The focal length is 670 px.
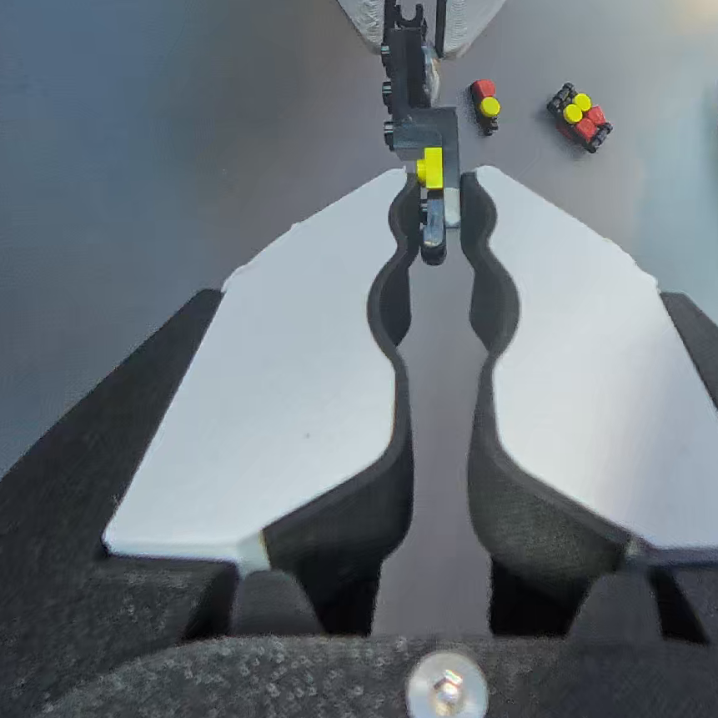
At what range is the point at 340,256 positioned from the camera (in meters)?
0.10

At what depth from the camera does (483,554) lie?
0.783ft

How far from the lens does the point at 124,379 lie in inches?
3.38

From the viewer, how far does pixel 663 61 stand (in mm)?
290

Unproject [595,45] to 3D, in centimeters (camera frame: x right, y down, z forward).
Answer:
(11.0, -14.6, 27.7)

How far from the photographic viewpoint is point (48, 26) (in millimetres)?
210

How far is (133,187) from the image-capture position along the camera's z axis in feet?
0.70

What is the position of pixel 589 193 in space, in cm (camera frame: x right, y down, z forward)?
(9.9, -7.2, 26.7)

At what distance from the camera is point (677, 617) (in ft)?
0.20

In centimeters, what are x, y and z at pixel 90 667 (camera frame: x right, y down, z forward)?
(-2.1, 2.3, 6.3)

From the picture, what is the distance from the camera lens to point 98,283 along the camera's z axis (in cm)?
21.0

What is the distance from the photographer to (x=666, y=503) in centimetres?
6.8
